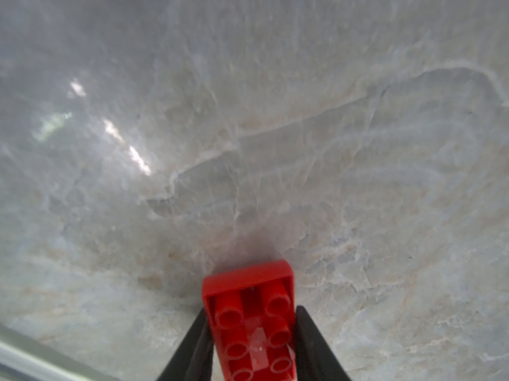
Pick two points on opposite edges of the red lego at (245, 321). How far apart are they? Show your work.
True span ≈ 3.3 cm
Edge pixels: (208, 323), (294, 319)
Span in pixels = √((294 − 208)² + (323 − 319)²) = 86 px
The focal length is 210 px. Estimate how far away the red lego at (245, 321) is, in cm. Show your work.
Distance = focal length × true span ÷ span in pixels = 210 × 3.3 ÷ 86 = 8.1 cm
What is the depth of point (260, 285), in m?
0.079
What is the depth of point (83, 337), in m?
0.090
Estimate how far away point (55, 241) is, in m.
0.072
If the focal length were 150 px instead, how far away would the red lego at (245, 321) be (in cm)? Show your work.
Distance = focal length × true span ÷ span in pixels = 150 × 3.3 ÷ 86 = 5.8 cm
